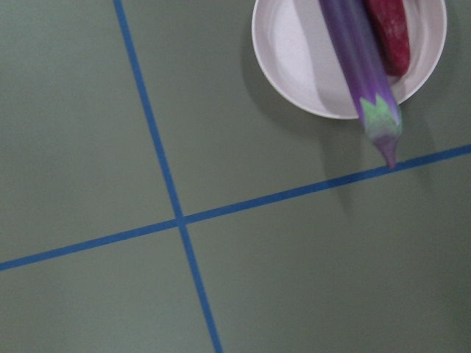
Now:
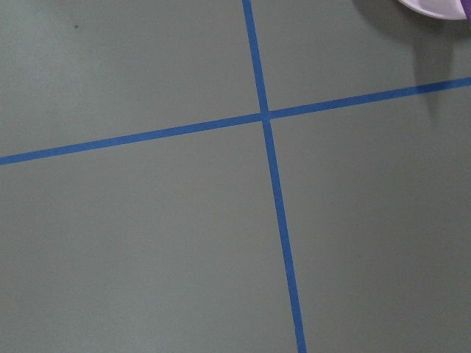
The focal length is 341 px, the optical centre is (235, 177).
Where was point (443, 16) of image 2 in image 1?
[339, 117]
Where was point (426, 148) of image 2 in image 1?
[342, 243]
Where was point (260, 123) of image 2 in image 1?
[176, 228]
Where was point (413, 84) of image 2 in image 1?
[324, 179]
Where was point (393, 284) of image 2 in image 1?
out of view
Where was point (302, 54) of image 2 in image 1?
[210, 157]
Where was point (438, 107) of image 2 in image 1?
[350, 201]
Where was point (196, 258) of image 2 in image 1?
out of view
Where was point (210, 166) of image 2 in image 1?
[134, 274]
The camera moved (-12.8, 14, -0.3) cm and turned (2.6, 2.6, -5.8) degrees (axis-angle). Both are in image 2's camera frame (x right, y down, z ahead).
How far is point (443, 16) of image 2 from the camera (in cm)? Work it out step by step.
Same point in image 1: (339, 117)
Lens distortion: small
Without the rotation = (339, 117) rotated by (-2.6, -2.6, 5.8) degrees = (326, 143)
Disparity in y = 143 − 16 = 127 px
Pixels from centre = 143 − 177 = -34 px
Depth = (focal length × move down − pixels from centre × move ahead) ÷ disparity = (341 × 14 − (-34) × (-0.3)) ÷ 127 = (4774 − 10.2) ÷ 127 = 4763.8 ÷ 127 = 37.5 cm
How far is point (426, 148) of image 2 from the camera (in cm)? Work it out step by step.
Same point in image 1: (342, 243)
Lens distortion: small
Without the rotation = (342, 243) rotated by (-2.6, -2.6, 5.8) degrees = (318, 268)
Disparity in y = 268 − 148 = 120 px
Pixels from centre = 268 − 177 = 91 px
Depth = (focal length × move down − pixels from centre × move ahead) ÷ disparity = (341 × 14 − 91 × (-0.3)) ÷ 120 = (4774 − (-27.3)) ÷ 120 = 4801.3 ÷ 120 = 40.0 cm
